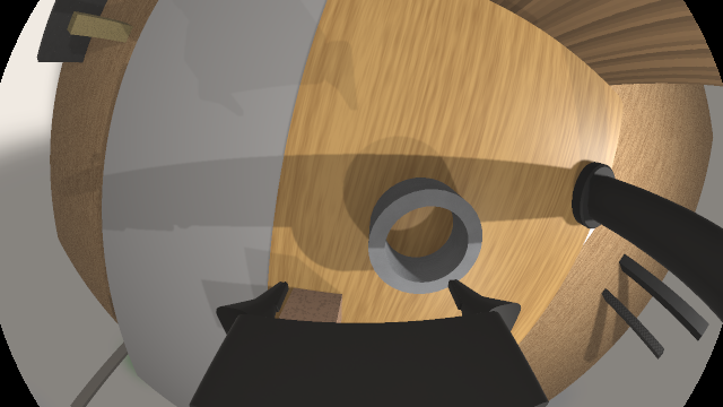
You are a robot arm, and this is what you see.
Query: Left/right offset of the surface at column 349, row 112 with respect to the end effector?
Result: 0.7 inches to the left
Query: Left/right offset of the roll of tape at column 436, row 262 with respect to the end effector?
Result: 2.9 inches to the right
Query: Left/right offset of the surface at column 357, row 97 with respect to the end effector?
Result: 0.4 inches to the left
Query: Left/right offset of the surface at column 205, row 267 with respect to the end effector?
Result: 9.3 inches to the left
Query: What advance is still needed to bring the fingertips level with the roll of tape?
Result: 3.9 inches
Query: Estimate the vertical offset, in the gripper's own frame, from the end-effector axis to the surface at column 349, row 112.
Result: 3.9 inches up
